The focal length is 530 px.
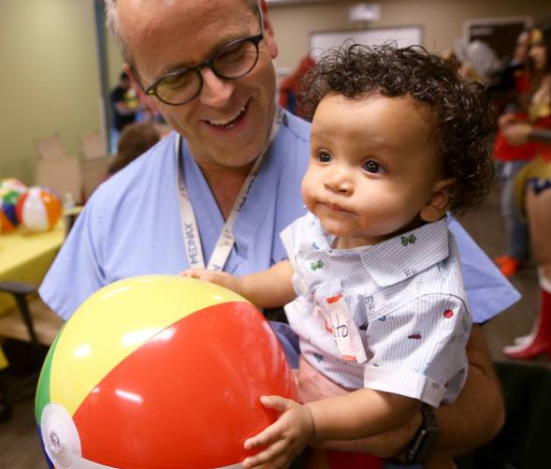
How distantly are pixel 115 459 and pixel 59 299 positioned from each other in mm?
686

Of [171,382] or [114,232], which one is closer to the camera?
[171,382]

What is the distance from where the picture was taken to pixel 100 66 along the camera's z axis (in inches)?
356

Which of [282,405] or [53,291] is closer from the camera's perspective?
[282,405]

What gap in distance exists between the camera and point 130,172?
1295mm

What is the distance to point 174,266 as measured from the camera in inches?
45.6

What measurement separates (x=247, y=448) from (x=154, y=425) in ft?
0.42

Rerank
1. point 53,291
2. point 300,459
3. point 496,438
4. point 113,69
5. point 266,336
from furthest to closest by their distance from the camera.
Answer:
point 113,69 > point 496,438 > point 53,291 > point 300,459 > point 266,336

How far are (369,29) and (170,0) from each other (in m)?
10.6

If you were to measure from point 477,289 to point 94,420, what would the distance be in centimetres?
79

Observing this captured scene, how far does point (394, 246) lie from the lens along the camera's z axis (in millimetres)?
859

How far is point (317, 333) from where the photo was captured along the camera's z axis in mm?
938

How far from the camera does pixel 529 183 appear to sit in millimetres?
3084

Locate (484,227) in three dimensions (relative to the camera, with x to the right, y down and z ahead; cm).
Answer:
(245, -8, 630)

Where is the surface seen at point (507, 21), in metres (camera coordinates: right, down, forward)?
(4.30, -3.95, 9.97)

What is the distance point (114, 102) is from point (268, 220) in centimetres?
697

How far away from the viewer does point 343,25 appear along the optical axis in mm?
11024

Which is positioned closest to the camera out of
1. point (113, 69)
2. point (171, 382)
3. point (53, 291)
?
point (171, 382)

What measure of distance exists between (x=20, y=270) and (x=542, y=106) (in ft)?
9.81

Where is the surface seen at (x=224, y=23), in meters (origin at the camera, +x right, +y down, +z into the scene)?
(-0.10, -0.40, 1.01)

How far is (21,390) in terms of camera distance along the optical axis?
10.2 ft

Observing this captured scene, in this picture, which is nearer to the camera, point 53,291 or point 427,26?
point 53,291

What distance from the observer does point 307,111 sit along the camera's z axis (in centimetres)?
98
